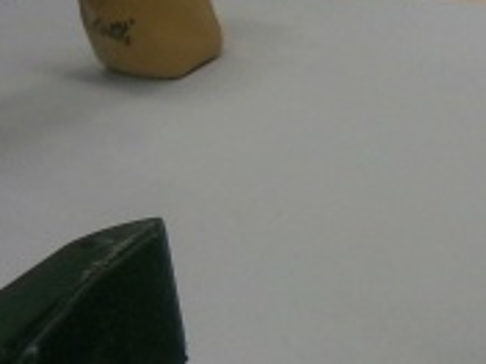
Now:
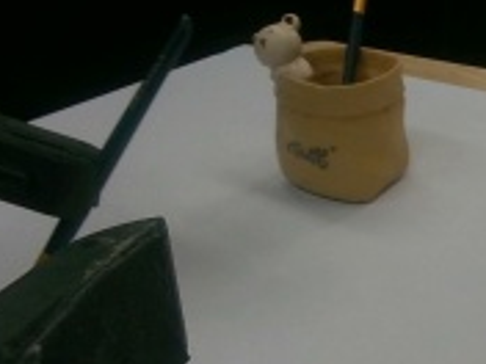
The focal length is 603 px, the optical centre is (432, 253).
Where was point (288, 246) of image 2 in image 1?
[93, 117]
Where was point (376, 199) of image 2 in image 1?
[189, 76]
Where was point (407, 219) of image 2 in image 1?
[214, 88]
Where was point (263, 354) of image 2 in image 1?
[46, 197]
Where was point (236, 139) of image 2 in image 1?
[63, 38]
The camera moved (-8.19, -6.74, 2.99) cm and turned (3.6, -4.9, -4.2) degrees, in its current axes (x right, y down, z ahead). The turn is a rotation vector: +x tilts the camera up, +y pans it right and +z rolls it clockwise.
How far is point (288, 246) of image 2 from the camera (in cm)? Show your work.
Same point in image 1: (93, 117)
Lens distortion: small
Without the rotation = (93, 117) rotated by (-3.6, 4.9, 4.2) degrees = (170, 140)
Parallax in x = 170 − 288 = -118 px
Pixels from centre = 170 − 432 = -262 px
Depth = (focal length × move right − pixels from centre × move ahead) / parallax = (603 × (-8.19) − (-262) × 2.99) / (-118) = (-4938.57 − (-783.38)) / (-118) = -4155.19 / (-118) = 35.2 cm
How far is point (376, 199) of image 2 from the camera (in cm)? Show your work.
Same point in image 1: (189, 76)
Lens distortion: small
Without the rotation = (189, 76) rotated by (-3.6, 4.9, 4.2) degrees = (262, 106)
Parallax in x = 262 − 376 = -114 px
Pixels from centre = 262 − 432 = -170 px
Depth = (focal length × move right − pixels from centre × move ahead) / parallax = (603 × (-8.19) − (-170) × 2.99) / (-114) = (-4938.57 − (-508.3)) / (-114) = -4430.27 / (-114) = 38.9 cm
